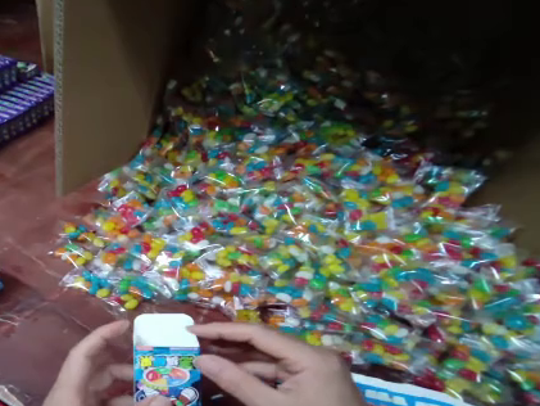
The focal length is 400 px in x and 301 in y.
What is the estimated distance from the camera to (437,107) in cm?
67.3

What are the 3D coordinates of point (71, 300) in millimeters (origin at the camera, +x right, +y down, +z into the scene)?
(-200, 130, 374)

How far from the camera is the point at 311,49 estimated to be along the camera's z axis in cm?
64.4

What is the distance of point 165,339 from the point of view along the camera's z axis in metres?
0.27

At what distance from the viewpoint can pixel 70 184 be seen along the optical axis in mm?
436

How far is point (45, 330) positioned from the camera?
0.33 meters

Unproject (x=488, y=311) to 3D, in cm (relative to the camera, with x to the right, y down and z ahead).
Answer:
(20.2, 14.9, 49.1)

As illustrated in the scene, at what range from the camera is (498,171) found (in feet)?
1.95

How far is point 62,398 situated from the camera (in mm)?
205

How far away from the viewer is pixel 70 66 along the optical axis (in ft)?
1.09

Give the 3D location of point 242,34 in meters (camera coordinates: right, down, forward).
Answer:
(-0.055, -0.308, 0.677)

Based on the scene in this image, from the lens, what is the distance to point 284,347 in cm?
25.4
